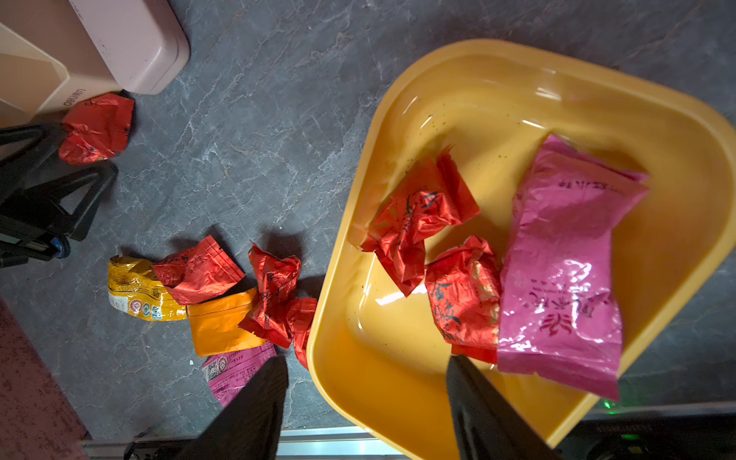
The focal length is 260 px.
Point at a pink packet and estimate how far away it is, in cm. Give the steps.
Pixel: (561, 317)
Endpoints: (553, 379), (586, 153)
Size in the image = √((586 − 553)² + (379 − 153)²) = 228 px
Actual size ≈ 12.3 cm
Depth = focal length × actual size / size in the image = 260 × 12.3 / 228 = 14.0 cm
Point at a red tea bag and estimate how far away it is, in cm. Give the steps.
Pixel: (430, 202)
Endpoints: (382, 265), (458, 174)
Size in the image = √((458 − 382)² + (265 − 174)²) = 119 px
Actual size ≈ 7.5 cm
Depth = focal length × actual size / size in the image = 260 × 7.5 / 119 = 16.4 cm
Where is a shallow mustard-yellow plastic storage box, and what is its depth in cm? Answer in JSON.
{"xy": [484, 96], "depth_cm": 16.7}
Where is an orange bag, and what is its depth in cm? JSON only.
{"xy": [216, 317], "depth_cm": 27.7}
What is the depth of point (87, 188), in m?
0.31
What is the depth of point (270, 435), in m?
0.08
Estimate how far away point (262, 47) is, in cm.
21.1
